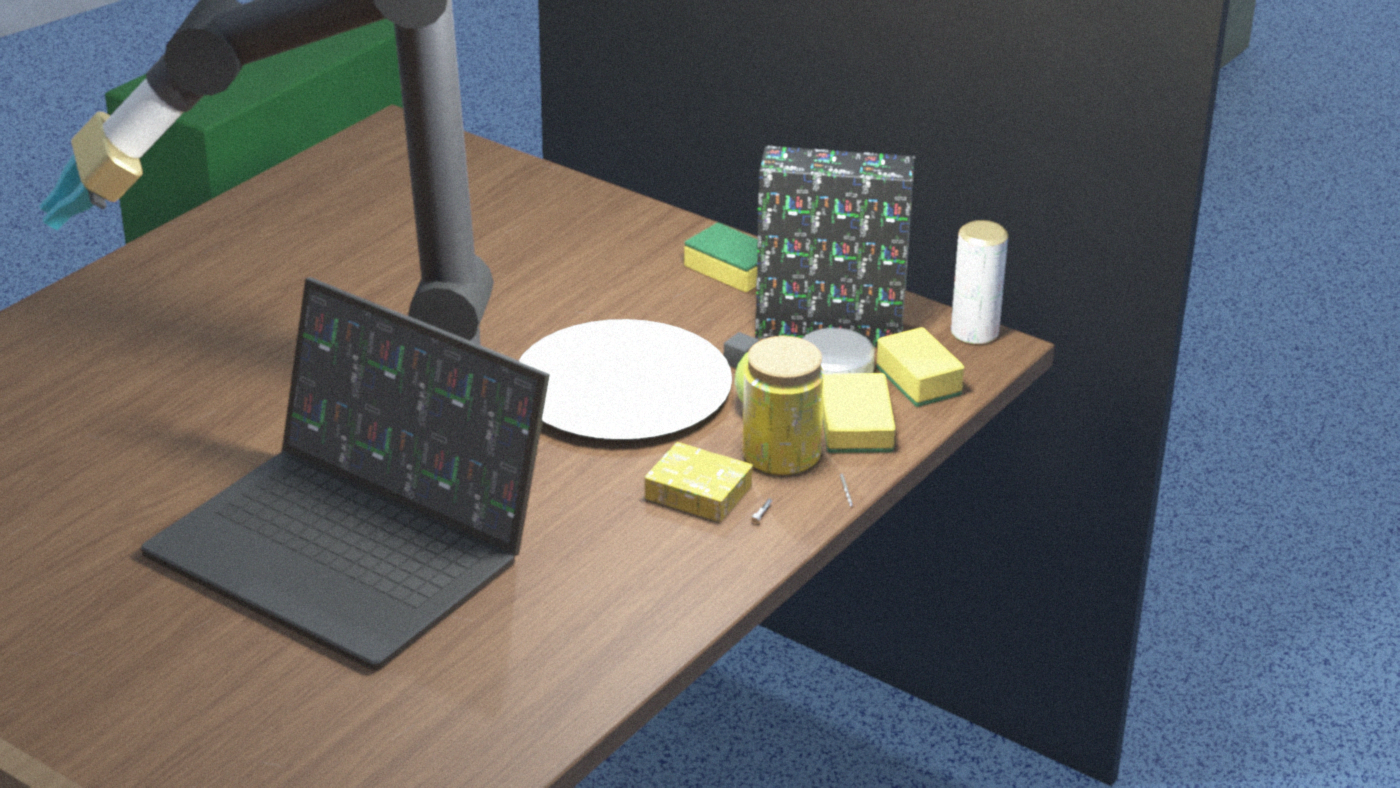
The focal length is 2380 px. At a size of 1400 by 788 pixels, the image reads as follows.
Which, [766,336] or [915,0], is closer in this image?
[766,336]

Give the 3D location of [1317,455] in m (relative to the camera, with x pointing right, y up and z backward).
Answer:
(1.060, -0.106, -4.082)

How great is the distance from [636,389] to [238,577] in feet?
1.68

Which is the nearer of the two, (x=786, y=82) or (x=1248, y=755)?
(x=786, y=82)

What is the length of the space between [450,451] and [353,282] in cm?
49.8

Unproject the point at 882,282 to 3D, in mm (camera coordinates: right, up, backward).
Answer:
(201, 123, -2616)

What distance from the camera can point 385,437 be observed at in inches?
93.69

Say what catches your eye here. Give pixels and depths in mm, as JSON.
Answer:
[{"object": "laptop", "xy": [373, 483], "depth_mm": 2400}]

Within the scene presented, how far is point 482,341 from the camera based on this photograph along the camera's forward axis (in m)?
2.67

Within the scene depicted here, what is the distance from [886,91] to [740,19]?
234 millimetres

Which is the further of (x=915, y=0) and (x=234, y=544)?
(x=915, y=0)

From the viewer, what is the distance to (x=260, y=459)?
246.7 cm

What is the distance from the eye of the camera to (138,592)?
2279mm

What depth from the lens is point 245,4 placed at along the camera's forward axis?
7.879 ft

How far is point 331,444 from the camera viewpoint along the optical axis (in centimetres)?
242.1

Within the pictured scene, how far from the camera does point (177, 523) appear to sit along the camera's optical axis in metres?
2.35

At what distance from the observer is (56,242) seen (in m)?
4.65

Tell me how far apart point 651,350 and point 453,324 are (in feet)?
0.85
